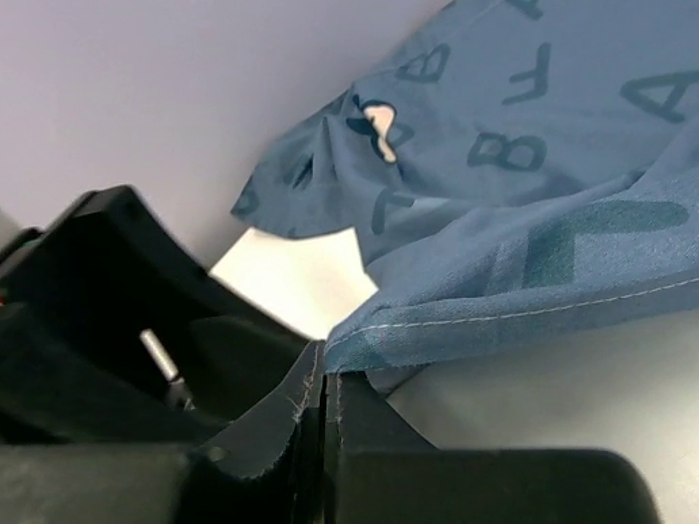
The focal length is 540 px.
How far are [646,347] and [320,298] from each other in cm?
28.1

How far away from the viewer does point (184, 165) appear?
0.587 meters

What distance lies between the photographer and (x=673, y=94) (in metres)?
0.359

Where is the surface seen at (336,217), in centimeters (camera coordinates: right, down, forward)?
(-1.2, -4.3, 52.0)

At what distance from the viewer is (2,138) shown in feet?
1.656

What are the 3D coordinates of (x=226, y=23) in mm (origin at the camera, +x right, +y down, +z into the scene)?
(-117, -227, 516)

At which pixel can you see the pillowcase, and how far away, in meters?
(566, 156), 0.383 meters

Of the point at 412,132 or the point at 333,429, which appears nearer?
the point at 333,429

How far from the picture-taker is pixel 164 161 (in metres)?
0.576

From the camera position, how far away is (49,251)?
16.1 centimetres

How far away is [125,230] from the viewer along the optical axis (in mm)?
174

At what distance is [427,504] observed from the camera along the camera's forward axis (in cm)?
3.1

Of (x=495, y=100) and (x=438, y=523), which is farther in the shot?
(x=495, y=100)

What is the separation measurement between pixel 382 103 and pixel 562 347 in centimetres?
29.8

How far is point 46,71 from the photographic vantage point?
48.6 cm

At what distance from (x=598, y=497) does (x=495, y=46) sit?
515mm

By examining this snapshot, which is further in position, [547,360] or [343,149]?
[343,149]

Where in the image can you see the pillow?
(606, 244)

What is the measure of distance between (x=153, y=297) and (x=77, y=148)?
425mm
